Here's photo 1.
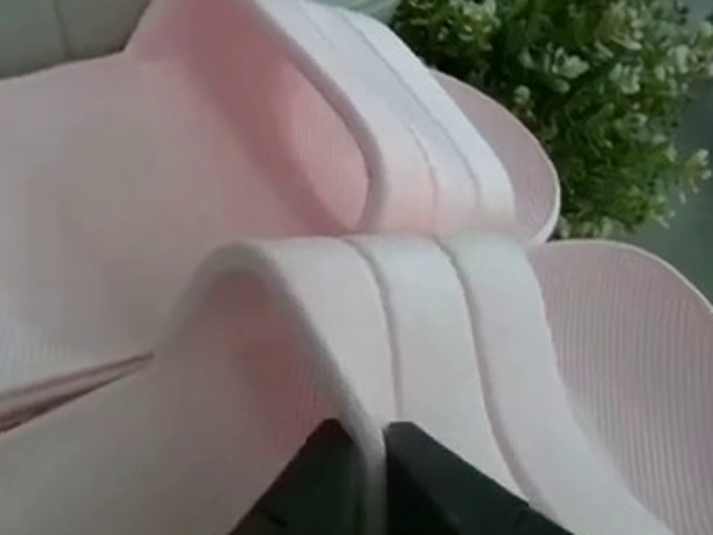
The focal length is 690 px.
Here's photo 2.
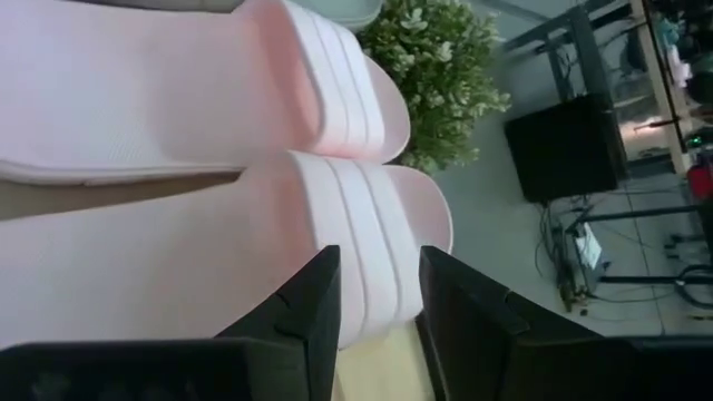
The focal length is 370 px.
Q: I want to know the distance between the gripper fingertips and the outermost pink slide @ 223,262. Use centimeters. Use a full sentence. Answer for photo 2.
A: The separation between the fingertips and the outermost pink slide @ 223,262 measures 14.0 cm.
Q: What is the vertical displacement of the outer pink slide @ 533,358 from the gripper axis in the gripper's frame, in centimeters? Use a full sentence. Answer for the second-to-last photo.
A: Aligning the fingers with the outer pink slide @ 533,358, as seen in the wrist camera, takes a vertical move of 0.4 cm up.
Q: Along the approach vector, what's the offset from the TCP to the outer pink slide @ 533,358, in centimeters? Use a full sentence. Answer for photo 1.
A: The approach-axis offset between the TCP and the outer pink slide @ 533,358 is 2.8 cm.
